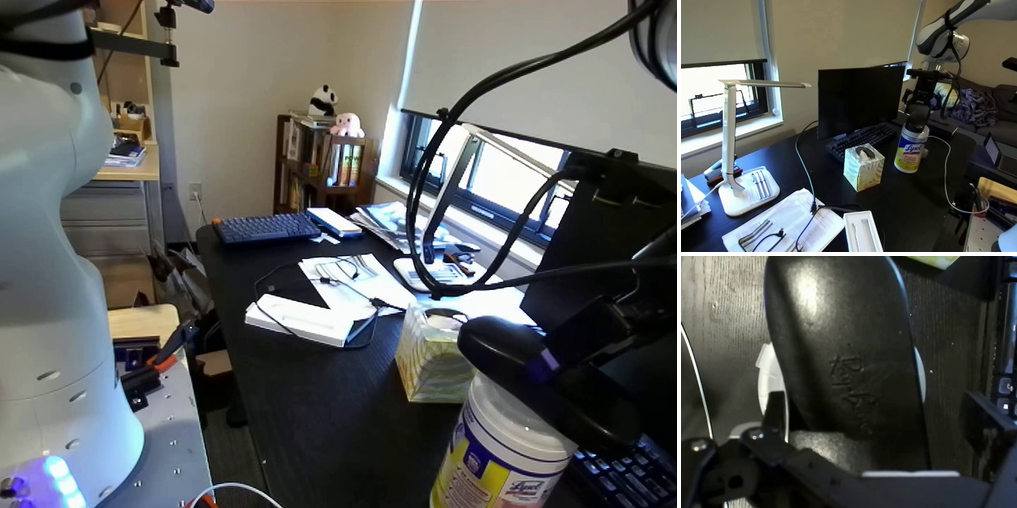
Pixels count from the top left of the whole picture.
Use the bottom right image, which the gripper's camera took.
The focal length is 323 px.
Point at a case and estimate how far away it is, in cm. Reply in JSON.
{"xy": [838, 318], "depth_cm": 14.3}
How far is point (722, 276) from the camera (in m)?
0.42
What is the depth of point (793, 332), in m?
0.15
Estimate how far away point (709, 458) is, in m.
0.10
